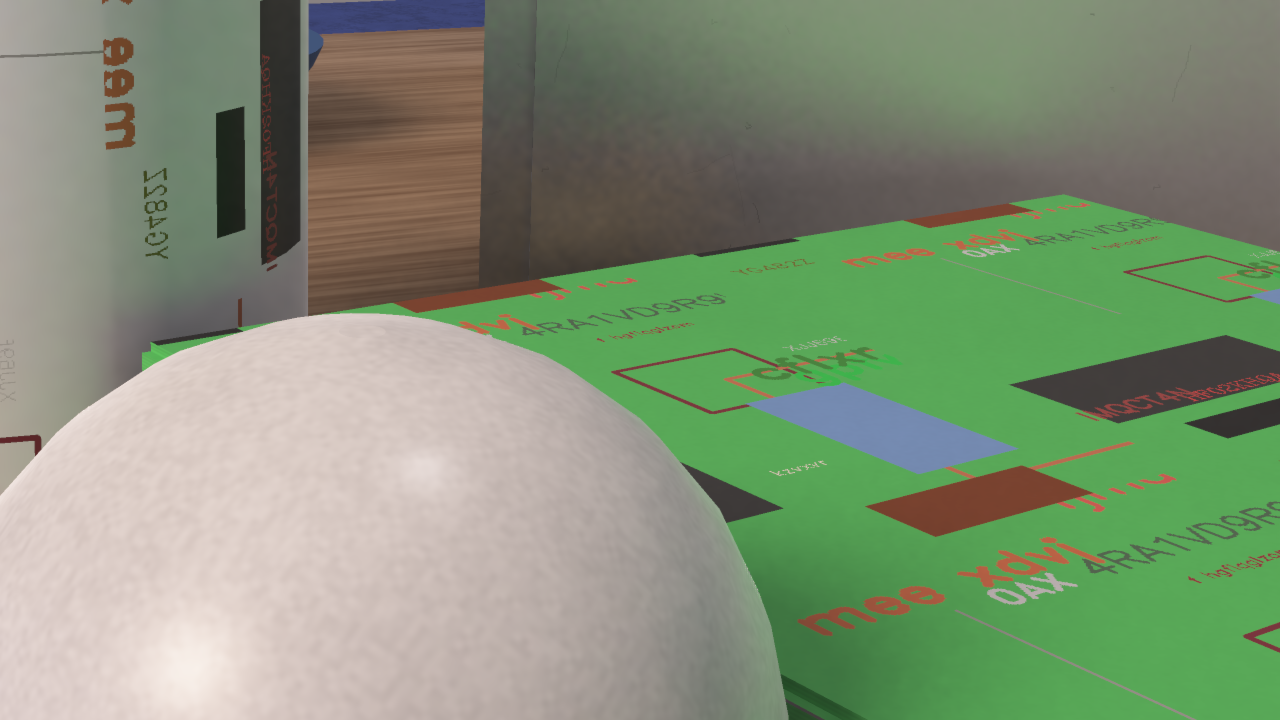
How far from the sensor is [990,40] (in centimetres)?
33.2

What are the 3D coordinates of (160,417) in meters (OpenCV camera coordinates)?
(-0.029, 0.003, 0.142)

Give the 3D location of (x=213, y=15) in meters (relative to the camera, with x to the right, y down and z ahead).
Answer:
(-0.044, -0.035, 0.243)

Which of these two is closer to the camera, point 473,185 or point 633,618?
point 633,618

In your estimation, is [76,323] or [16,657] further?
[76,323]

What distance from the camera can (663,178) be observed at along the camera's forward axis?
0.335 metres

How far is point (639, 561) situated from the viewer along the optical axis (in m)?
0.140

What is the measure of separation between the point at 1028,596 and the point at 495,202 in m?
0.168

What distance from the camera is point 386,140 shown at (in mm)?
478

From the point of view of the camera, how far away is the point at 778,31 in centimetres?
33.0

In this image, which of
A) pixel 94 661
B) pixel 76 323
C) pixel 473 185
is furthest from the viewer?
pixel 473 185

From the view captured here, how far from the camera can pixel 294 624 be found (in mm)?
131

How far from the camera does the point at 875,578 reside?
18.6 centimetres

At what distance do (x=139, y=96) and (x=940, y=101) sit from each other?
0.134m

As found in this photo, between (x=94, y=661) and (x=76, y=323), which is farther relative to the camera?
(x=76, y=323)

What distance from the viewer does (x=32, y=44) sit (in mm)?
230

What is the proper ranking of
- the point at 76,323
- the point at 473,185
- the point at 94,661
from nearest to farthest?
the point at 94,661, the point at 76,323, the point at 473,185

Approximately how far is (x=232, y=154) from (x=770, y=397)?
0.211 feet

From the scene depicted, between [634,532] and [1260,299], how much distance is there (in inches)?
5.96

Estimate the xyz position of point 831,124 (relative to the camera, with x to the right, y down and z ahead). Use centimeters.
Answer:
(2.7, -3.3, 33.4)

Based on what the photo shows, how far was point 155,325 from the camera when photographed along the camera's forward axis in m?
0.246

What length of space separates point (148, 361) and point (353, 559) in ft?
0.365
